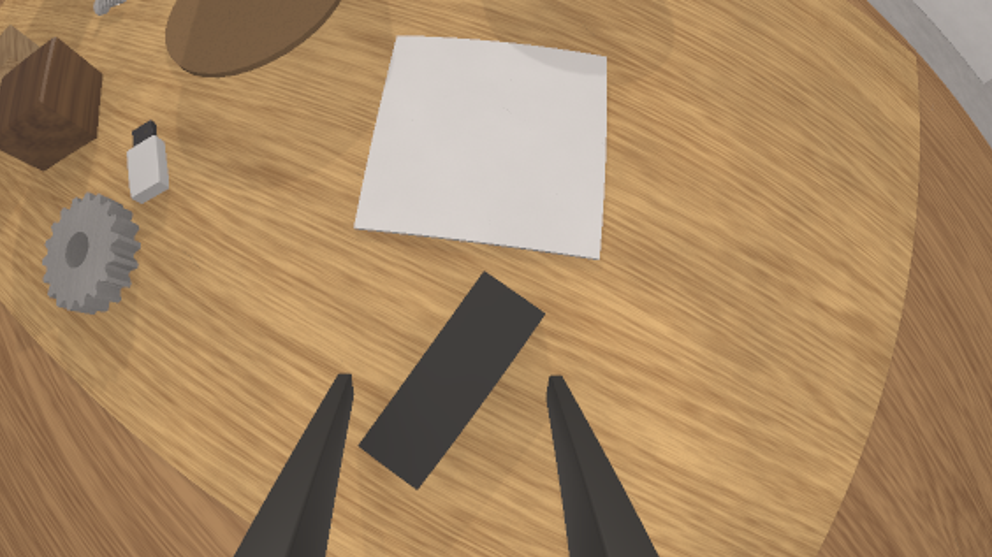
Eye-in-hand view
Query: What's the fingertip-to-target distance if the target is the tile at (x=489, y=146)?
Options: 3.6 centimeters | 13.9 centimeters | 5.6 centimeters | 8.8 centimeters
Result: 8.8 centimeters
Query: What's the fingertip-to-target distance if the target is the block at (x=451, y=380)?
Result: 0.5 centimeters.
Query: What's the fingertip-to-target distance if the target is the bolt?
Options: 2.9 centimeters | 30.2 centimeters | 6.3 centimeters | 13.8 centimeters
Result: 30.2 centimeters
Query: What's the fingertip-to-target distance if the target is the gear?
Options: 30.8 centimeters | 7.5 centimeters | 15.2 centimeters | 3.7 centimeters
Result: 15.2 centimeters
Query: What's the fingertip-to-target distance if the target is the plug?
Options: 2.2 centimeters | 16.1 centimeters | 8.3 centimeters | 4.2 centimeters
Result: 16.1 centimeters
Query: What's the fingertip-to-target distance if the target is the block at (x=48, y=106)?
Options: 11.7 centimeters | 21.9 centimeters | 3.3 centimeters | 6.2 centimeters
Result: 21.9 centimeters
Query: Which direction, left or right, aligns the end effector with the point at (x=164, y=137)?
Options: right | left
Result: left
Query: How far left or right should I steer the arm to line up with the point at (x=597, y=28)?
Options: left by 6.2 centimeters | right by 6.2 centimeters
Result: right by 6.2 centimeters
